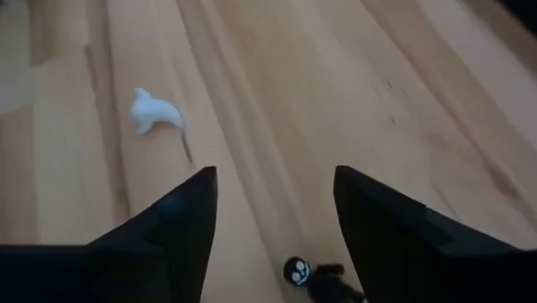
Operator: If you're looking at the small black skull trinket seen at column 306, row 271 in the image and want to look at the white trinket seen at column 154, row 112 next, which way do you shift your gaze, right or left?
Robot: left
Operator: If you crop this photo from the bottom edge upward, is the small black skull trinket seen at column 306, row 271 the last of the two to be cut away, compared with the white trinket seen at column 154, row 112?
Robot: no
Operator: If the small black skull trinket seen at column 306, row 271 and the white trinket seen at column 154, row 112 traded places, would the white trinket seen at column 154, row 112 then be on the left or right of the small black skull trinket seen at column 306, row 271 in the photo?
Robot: right
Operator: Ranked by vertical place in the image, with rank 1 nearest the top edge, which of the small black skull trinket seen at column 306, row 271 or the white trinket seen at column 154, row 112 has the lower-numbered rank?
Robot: the white trinket
